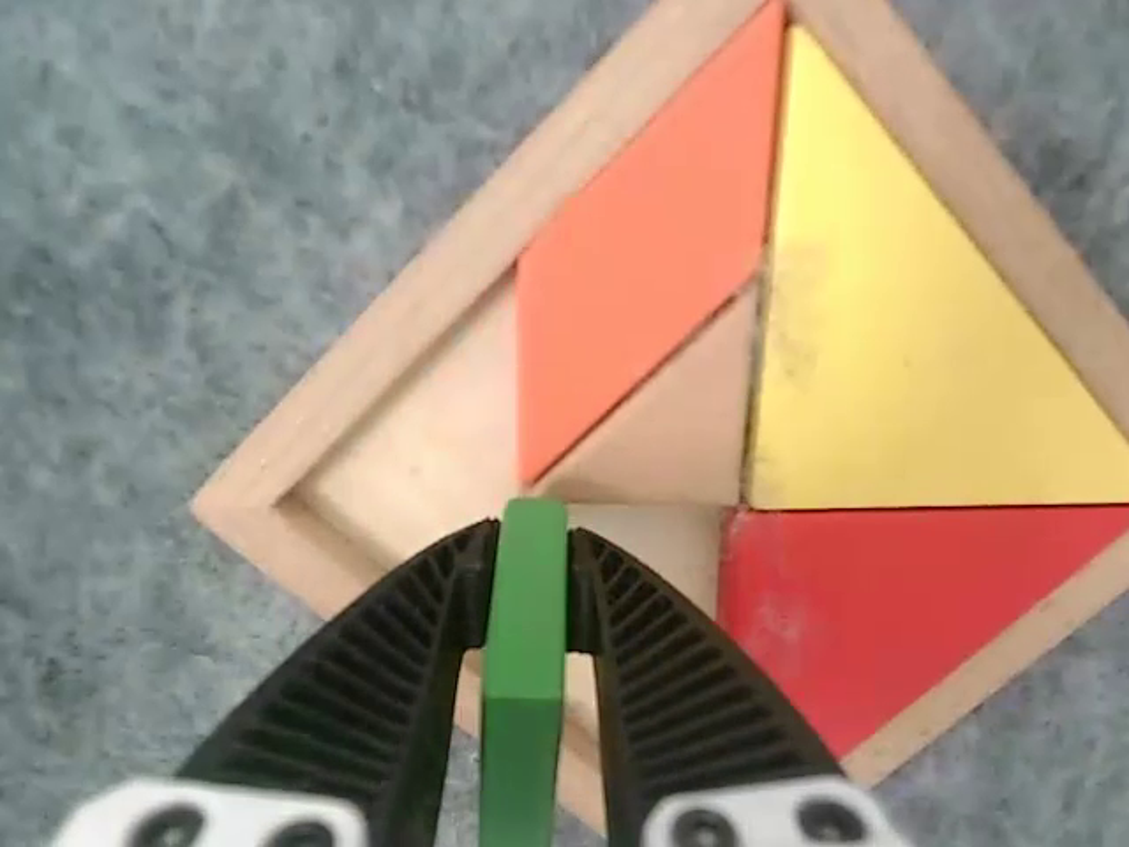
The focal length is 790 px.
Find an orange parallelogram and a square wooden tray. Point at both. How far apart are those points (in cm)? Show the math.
Orange parallelogram: pixel (644, 265), depth: about 11.4 cm
Square wooden tray: pixel (426, 309), depth: about 11.5 cm
Gap in the image plane: about 3.2 cm
Depth gap = 11.5 - 11.4 = 0.1 cm
Straight-line distance = sqrt(gap in the image plane^2 + depth gap^2) = sqrt(3.2^2 + 0.1^2) = 3.2 cm
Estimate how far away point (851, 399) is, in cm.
12.0
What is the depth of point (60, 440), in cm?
12.7
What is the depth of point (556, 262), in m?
0.113
